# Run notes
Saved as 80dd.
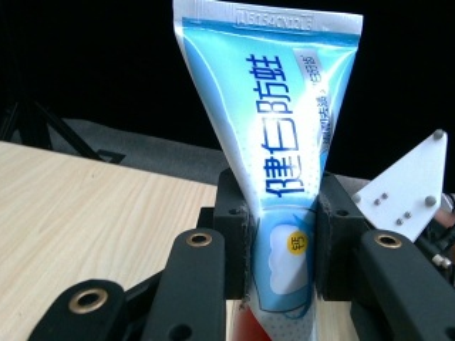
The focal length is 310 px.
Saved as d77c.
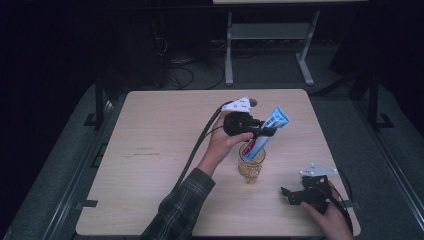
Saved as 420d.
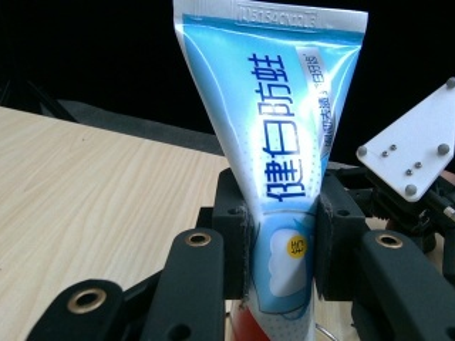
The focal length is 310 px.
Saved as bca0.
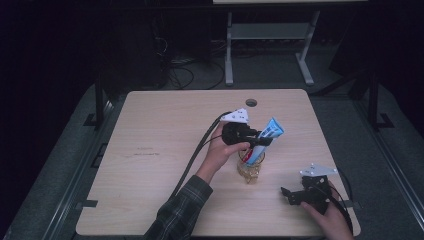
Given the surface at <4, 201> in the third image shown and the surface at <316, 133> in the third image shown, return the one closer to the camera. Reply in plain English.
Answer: Measured from the camera, the closer of the surface at <4, 201> in the third image shown and the surface at <316, 133> in the third image shown is the surface at <316, 133> in the third image shown.
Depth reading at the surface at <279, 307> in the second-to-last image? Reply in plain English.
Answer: The surface at <279, 307> in the second-to-last image appears at a camera distance of 8.2 centimetres.
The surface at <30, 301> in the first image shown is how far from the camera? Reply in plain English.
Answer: The range from the camera to the surface at <30, 301> in the first image shown is 25.4 centimetres.
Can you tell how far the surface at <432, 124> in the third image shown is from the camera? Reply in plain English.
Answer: The depth of the surface at <432, 124> in the third image shown is 19.2 centimetres.
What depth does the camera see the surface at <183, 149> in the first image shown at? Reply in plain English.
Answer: Along the camera's viewing axis, the surface at <183, 149> in the first image shown is 150.6 centimetres out.
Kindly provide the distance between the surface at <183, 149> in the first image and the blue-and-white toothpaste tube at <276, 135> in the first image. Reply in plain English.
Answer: The 3D distance between the surface at <183, 149> in the first image and the blue-and-white toothpaste tube at <276, 135> in the first image comes to 144.0 centimetres.
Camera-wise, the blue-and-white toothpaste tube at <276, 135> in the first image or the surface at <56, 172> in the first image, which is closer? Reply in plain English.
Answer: Of the surface at <56, 172> in the first image and the blue-and-white toothpaste tube at <276, 135> in the first image, the one nearer the lens is the blue-and-white toothpaste tube at <276, 135> in the first image.
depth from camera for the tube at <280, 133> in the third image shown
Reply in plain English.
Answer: The camera depth at the tube at <280, 133> in the third image shown is 8.5 centimetres.
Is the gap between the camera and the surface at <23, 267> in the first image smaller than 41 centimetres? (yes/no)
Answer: yes
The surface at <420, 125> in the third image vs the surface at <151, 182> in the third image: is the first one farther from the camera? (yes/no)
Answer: no
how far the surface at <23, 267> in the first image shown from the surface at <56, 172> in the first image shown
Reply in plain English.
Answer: The 3D distance between the surface at <23, 267> in the first image shown and the surface at <56, 172> in the first image shown comes to 14.0 centimetres.
